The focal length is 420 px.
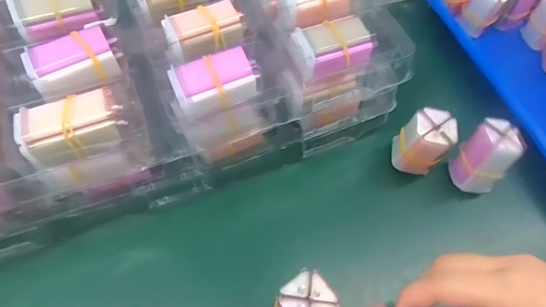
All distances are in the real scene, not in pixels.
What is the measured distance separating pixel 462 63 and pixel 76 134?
38.9 centimetres

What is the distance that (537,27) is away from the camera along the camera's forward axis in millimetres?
431

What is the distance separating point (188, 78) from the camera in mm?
287

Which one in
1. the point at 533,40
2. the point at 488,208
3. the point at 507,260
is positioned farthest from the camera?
the point at 533,40

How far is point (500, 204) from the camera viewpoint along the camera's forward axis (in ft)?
1.25

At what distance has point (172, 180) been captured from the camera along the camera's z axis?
0.35 m

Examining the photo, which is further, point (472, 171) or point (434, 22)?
point (434, 22)

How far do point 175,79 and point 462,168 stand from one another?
9.59 inches

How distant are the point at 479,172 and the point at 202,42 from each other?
244mm

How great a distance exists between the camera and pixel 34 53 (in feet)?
0.97

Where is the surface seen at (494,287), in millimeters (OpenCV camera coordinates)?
(117, 71, 220)

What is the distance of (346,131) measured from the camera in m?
0.39

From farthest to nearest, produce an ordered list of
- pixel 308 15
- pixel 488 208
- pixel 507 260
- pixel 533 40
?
pixel 533 40 → pixel 488 208 → pixel 308 15 → pixel 507 260

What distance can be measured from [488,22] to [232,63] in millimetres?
297

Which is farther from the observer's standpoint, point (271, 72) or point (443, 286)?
point (271, 72)

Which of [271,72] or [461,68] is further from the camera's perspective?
[461,68]

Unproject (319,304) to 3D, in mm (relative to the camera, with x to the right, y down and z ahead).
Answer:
(30, 95, 268)

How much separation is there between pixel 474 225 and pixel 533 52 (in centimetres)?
21.0

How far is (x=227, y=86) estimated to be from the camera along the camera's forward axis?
0.950 ft

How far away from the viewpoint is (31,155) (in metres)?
0.27

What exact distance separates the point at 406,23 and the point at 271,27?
0.18m

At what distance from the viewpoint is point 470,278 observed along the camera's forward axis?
229 millimetres

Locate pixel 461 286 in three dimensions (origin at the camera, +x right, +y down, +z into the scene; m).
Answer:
(0.104, 0.073, 0.230)
